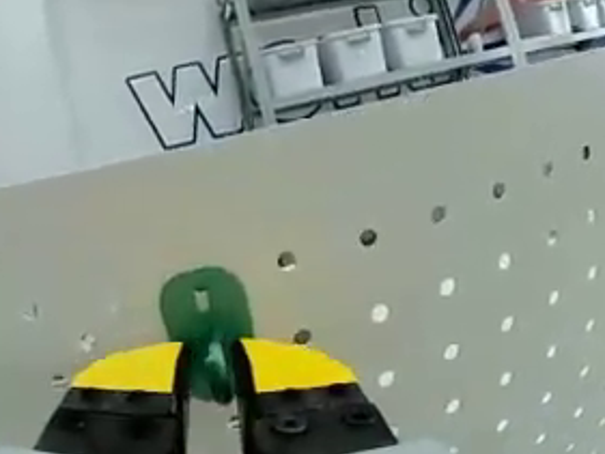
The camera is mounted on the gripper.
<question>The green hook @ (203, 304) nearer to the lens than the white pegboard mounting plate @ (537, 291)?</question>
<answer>Yes.</answer>
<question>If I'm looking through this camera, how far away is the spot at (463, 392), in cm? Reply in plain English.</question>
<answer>Its depth is about 16.2 cm.</answer>
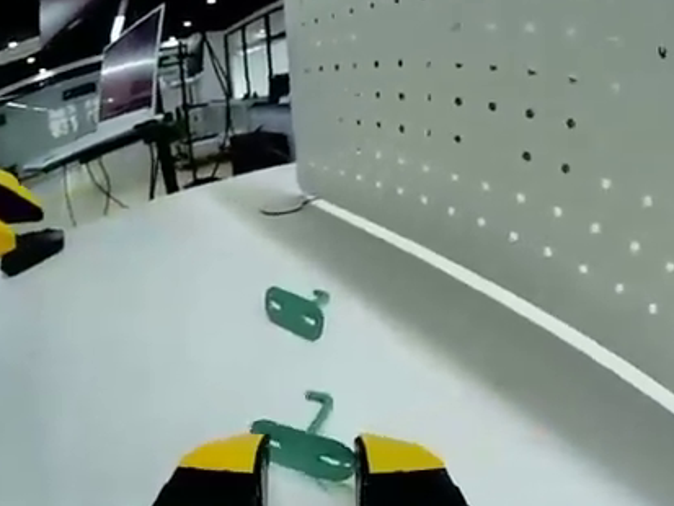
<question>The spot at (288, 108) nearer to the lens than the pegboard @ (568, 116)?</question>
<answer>No.</answer>
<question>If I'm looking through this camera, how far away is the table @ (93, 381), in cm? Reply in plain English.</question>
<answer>Its depth is about 15.6 cm.</answer>
